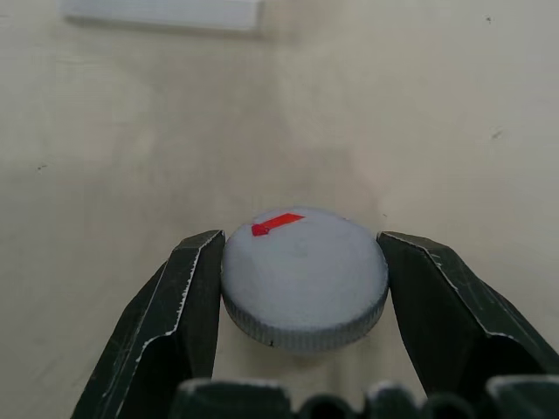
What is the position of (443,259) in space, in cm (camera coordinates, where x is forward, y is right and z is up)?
(7.3, 3.6, -1.1)

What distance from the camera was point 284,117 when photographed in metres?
0.145

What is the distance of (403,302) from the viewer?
85mm

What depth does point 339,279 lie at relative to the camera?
0.283ft

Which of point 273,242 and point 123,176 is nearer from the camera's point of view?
point 273,242

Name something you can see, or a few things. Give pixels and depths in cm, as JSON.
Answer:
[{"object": "round grey lid", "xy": [303, 275], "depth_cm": 8.6}]

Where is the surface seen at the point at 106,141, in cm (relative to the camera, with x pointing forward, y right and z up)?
(13.8, -6.8, 2.6)

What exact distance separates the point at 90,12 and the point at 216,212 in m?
0.117

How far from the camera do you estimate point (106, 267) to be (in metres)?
0.119

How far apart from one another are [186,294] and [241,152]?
0.082 metres

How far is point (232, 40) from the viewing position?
0.156 meters

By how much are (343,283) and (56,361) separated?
0.296 feet

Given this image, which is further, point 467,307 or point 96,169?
point 96,169

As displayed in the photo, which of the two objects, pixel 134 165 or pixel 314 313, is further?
pixel 134 165

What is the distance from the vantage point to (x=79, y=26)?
0.158 metres

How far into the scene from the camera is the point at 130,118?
0.142 m

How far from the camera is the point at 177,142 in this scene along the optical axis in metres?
0.139

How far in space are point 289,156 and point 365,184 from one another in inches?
1.25
